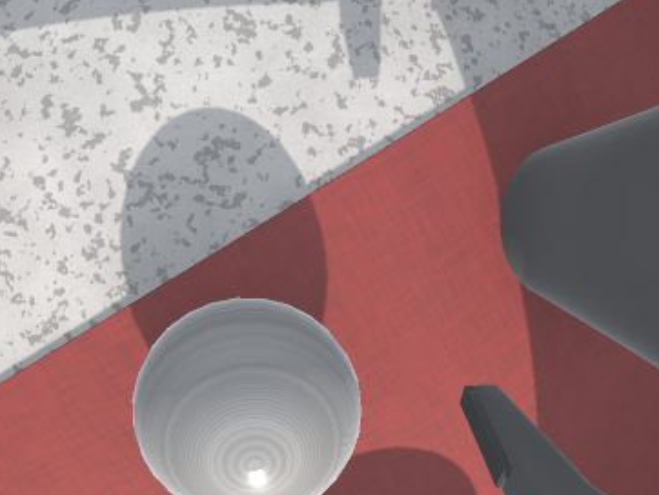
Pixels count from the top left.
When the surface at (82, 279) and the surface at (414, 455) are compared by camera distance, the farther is the surface at (414, 455).
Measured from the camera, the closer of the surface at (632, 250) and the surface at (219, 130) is the surface at (632, 250).
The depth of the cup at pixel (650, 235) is 8.9 cm.
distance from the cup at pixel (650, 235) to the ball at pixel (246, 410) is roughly 8.7 cm
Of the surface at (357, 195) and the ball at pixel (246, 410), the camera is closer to the ball at pixel (246, 410).
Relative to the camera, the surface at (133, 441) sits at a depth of 14.8 cm.
